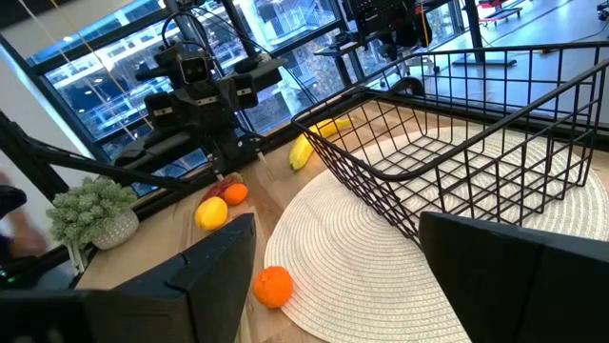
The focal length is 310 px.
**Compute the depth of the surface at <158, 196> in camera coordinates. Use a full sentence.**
From where the picture was taken, the surface at <158, 196> is about 30.4 inches away.

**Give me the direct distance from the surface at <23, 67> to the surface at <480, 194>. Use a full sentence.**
The distance from the surface at <23, 67> to the surface at <480, 194> is 160.0 inches.

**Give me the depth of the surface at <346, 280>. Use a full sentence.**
The picture puts the surface at <346, 280> at a depth of 12.4 inches.

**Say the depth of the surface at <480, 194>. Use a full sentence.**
Looking through the camera, the surface at <480, 194> is about 13.3 inches away.

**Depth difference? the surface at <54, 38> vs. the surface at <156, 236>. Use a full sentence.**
The distance from the camera to the surface at <54, 38> exceeds that to the surface at <156, 236> by 91.7 inches.

